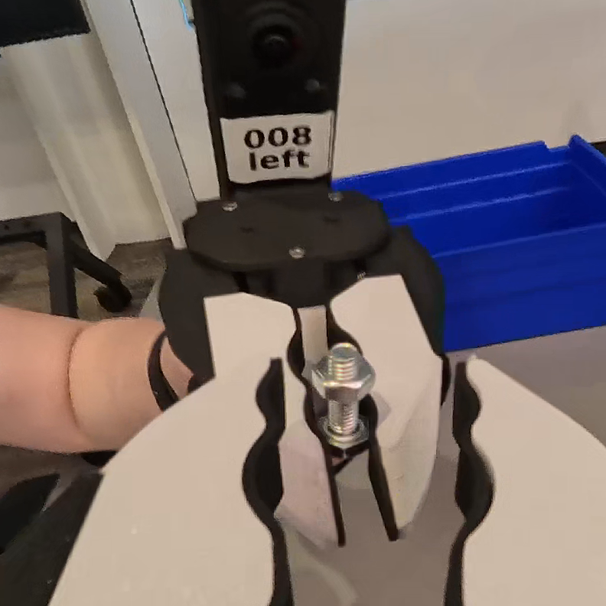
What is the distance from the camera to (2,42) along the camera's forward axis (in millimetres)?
1601

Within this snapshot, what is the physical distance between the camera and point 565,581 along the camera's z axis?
2.65 inches

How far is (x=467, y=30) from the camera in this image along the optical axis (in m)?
2.717

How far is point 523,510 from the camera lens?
3.11 inches

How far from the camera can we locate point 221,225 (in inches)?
9.17

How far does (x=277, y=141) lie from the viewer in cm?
23.8
